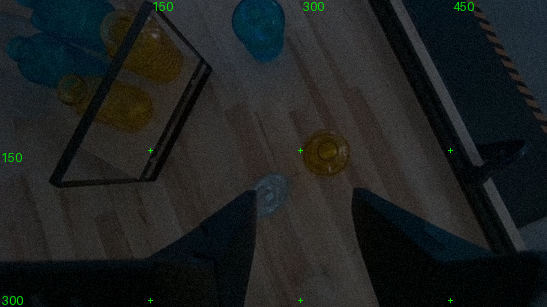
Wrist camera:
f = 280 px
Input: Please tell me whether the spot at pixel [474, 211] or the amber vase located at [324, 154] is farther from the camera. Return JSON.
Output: {"answer": "spot at pixel [474, 211]"}
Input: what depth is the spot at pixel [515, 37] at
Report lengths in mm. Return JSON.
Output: {"answer_mm": 1228}
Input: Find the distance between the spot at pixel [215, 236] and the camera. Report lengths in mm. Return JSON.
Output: {"answer_mm": 68}
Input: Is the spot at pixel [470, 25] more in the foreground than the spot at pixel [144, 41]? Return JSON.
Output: {"answer": false}
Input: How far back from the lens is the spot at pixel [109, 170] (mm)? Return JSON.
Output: {"answer_mm": 450}
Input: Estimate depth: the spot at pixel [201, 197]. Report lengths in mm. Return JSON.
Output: {"answer_mm": 432}
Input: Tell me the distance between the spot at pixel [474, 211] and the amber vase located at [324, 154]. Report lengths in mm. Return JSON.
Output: {"answer_mm": 248}
